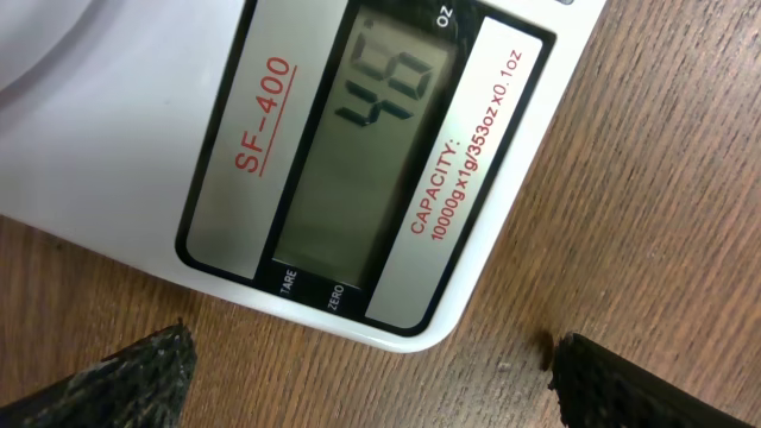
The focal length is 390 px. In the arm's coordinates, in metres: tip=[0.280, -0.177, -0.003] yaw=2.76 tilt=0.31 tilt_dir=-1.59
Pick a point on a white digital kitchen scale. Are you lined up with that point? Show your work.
White digital kitchen scale: at (274, 146)
Spot straight below the gripper: (380, 337)
Gap right in the image ≈ -0.019 m
Gap up in the image ≈ 0.050 m
Image right, in the arm's axes = (cos(yaw), sin(yaw)) = (cos(2.76), sin(2.76)) = (-0.928, 0.372)
Image up, in the arm's axes = (-sin(yaw), cos(yaw)) = (-0.372, -0.928)
Move = gap right × image right + gap up × image up = -0.019 × (-0.928, 0.372) + 0.050 × (-0.372, -0.928) = (-0.001, -0.053) m
Target = tip + move = (0.280, -0.177) + (-0.001, -0.053) = (0.279, -0.230) m
Distance to move = √((-0.001)² + (-0.053)²) = 0.053 m
Lined up (within 0.02 m)? 0.053 ≥ 0.02, so no
